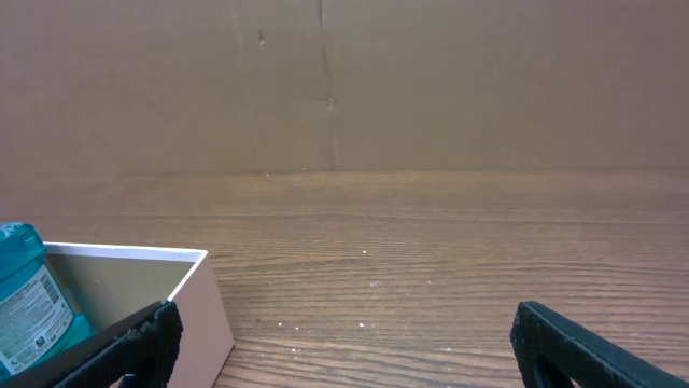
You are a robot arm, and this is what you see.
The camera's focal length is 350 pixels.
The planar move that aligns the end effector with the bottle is 9 inches left and 5 inches down.
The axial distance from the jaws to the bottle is 5 inches.
